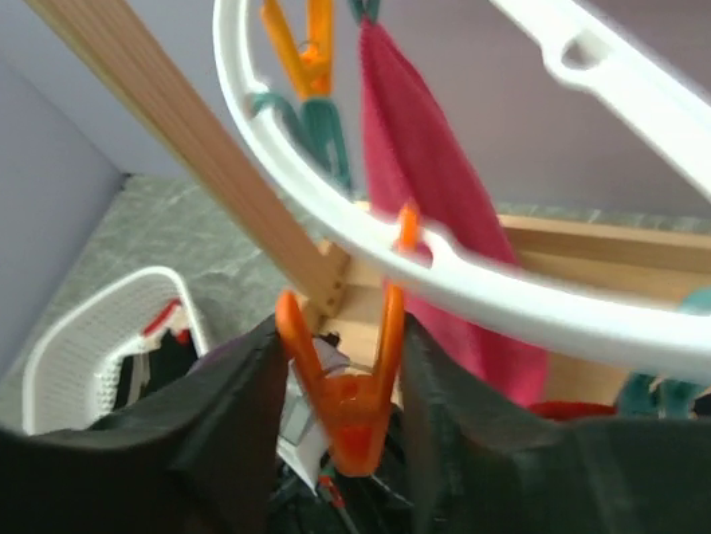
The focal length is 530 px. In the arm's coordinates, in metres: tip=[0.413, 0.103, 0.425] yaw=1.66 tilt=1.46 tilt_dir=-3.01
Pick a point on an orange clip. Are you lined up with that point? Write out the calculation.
Orange clip: at (350, 411)
Going straight down, the gripper lands at: (515, 514)
Gap right in the image ≈ 0.002 m
Gap up in the image ≈ -0.024 m (measured in the arm's xy plane; from this camera angle, the point appears above the landing spot)
Image right, in the arm's axes = (cos(yaw), sin(yaw)) = (cos(1.66), sin(1.66)) = (-0.089, 0.996)
Image up, in the arm's axes = (-sin(yaw), cos(yaw)) = (-0.996, -0.089)
Move = gap right × image right + gap up × image up = 0.002 × (-0.089, 0.996) + (-0.024) × (-0.996, -0.089) = (0.024, 0.004) m
Target = tip + move = (0.413, 0.103) + (0.024, 0.004) = (0.437, 0.107) m
Distance to move = √(0.024² + 0.004²) = 0.024 m
Lined up (within 0.02 m)? 0.024 ≥ 0.02, so no
